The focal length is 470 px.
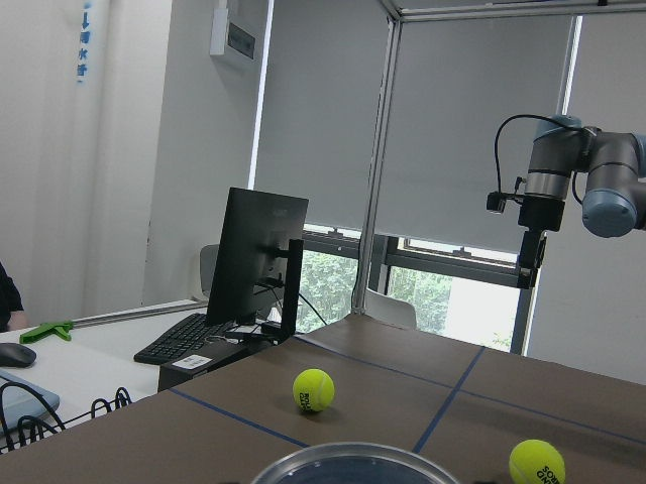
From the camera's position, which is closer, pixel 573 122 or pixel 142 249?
pixel 573 122

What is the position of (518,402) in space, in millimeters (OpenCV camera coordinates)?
(388, 316, 930)

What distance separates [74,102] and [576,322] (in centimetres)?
277.9

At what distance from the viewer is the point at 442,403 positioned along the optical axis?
0.874 metres

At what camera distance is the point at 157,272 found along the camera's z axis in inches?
96.58

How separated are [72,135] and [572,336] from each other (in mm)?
2733

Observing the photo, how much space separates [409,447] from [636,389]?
73.8cm

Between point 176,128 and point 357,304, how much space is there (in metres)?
1.486

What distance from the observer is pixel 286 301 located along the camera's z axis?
4.124 feet

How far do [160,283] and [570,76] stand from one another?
2368 millimetres

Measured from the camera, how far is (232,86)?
2.755 meters

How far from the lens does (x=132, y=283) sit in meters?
2.399

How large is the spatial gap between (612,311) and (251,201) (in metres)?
1.960

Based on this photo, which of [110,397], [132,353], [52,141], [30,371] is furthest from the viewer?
[52,141]

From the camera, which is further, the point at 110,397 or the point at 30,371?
the point at 30,371

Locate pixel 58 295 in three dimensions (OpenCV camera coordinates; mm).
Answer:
(-1408, 277, 2484)

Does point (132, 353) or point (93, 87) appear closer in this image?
point (132, 353)

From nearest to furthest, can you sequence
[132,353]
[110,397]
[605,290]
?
1. [110,397]
2. [132,353]
3. [605,290]

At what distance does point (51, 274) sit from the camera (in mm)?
2492

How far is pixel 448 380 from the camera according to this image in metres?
1.000

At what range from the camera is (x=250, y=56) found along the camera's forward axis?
9.201ft

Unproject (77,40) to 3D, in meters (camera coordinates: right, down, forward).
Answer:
(-1.272, -1.052, 2.413)

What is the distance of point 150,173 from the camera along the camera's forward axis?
7.650 ft
